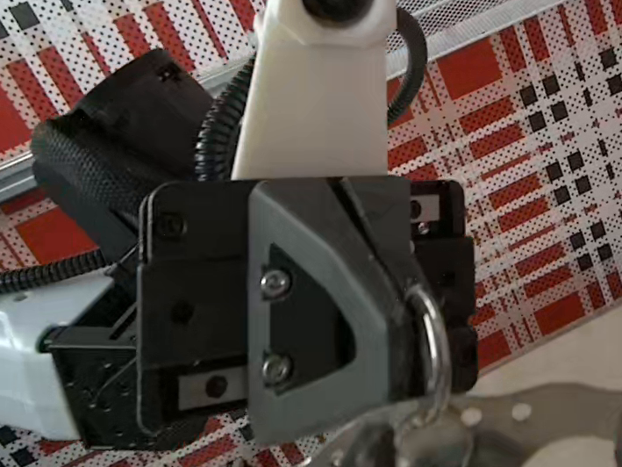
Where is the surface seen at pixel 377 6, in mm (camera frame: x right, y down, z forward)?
(20, -64, 174)

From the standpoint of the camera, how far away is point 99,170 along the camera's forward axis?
0.257 metres

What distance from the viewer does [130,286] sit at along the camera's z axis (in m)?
0.299

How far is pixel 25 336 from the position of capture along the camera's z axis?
325mm

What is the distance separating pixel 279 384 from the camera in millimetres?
179

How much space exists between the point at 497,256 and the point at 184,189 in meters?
0.632

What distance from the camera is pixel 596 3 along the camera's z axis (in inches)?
24.10

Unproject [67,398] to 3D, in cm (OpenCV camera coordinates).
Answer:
(-9.5, 6.2, 31.4)

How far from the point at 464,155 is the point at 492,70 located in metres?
0.104

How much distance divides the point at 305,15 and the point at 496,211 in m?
0.601

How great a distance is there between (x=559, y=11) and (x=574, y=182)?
8.19 inches

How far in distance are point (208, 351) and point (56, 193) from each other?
0.385ft

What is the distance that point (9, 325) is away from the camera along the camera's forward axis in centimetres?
33.2

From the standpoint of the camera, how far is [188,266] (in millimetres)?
188

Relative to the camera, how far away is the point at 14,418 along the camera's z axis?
0.330m

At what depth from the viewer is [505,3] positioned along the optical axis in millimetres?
542

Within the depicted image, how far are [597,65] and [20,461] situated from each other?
818 millimetres

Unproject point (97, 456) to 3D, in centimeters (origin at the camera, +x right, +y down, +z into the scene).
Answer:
(-23.2, 24.1, 88.4)
